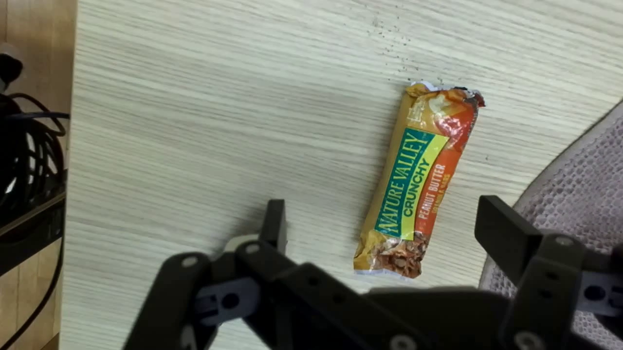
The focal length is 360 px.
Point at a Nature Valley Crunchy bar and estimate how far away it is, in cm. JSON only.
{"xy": [438, 113], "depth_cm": 19.8}
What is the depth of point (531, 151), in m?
0.228
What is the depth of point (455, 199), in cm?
23.8
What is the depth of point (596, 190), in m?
0.228
